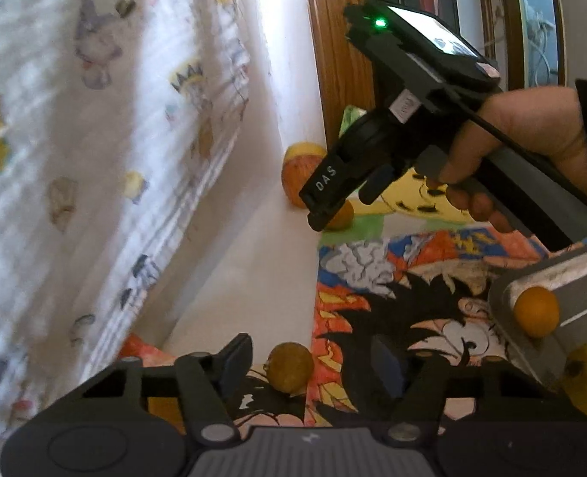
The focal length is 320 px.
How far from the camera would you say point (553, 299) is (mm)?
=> 151 millimetres.
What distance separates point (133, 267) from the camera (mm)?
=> 166 millimetres.
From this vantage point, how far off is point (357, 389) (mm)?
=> 160 millimetres.
